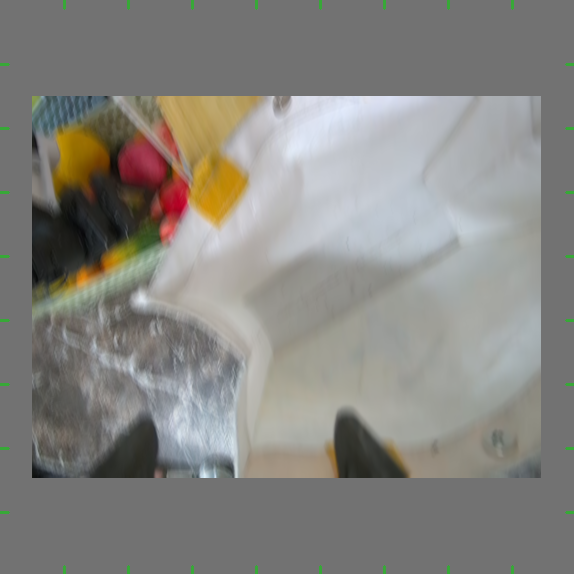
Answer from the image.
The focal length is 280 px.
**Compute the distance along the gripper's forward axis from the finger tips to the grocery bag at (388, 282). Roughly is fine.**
23 centimeters ahead.

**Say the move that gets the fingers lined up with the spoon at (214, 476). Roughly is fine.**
Needs 4 centimeters to the left and 29 centimeters down to point at the spoon at (214, 476).

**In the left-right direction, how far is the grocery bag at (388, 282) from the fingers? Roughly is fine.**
Probably 18 centimeters to the right.

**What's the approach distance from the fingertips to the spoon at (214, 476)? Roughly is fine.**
Roughly 14 centimeters.

